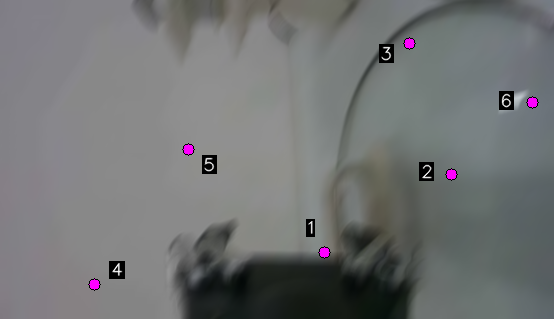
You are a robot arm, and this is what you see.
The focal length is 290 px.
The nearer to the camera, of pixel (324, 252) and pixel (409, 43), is pixel (409, 43).
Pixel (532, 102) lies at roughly 5 inches from the camera.
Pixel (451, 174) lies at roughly 7 inches from the camera.
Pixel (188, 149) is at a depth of 22 inches.
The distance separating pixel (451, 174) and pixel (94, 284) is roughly 24 inches.
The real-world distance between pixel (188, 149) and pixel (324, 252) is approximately 12 inches.
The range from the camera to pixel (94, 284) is 20 inches.
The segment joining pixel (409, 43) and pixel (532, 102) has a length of 4 inches.
